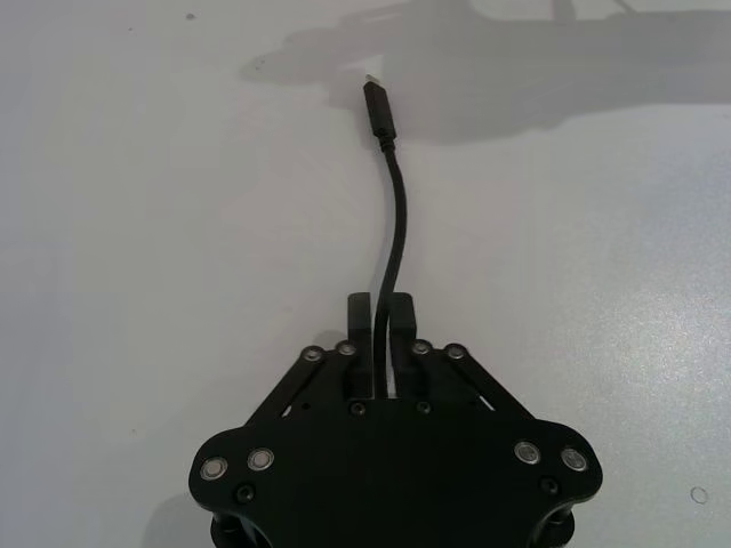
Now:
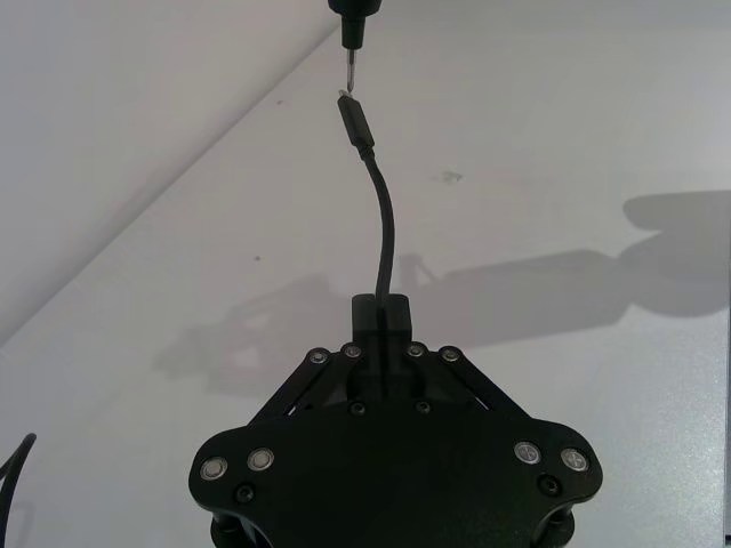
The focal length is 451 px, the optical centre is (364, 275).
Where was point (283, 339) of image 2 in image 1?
[233, 123]
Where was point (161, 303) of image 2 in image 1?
[59, 69]
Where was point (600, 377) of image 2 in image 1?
[666, 189]
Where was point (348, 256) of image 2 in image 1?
[328, 21]
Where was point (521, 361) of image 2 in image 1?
[561, 164]
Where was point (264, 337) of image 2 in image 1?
[206, 119]
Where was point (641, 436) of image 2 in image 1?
[713, 263]
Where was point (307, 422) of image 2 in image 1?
on the gripper
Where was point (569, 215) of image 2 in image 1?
out of view
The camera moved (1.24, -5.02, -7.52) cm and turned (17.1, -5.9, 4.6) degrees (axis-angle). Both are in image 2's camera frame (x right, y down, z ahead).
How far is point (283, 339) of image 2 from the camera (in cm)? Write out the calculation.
In image 1: (233, 123)
Lens distortion: small
Corrected for the turn = (233, 123) rotated by (-17.1, 5.9, -4.6) degrees = (282, 273)
Parallax in y = 273 - 339 = -66 px
Pixels from centre = 273 - 275 = -2 px
Depth = (focal length * move down - pixels from centre * move ahead) / parallax = (451 * (-5.02) - (-2) * (-7.52)) / (-66) = (-2264.02 - 15.04) / (-66) = -2279.06 / (-66) = 34.5 cm
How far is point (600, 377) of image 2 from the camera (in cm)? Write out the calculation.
In image 1: (666, 189)
Lens distortion: small
Corrected for the turn = (666, 189) rotated by (-17.1, 5.9, -4.6) degrees = (728, 296)
Parallax in x = 728 - 600 = 128 px
Pixels from centre = 728 - 364 = 364 px
Depth = (focal length * move right - pixels from centre * move ahead) / parallax = (451 * 1.24 - 364 * (-7.52)) / 128 = (559.24 - (-2737.28)) / 128 = 3296.52 / 128 = 25.8 cm
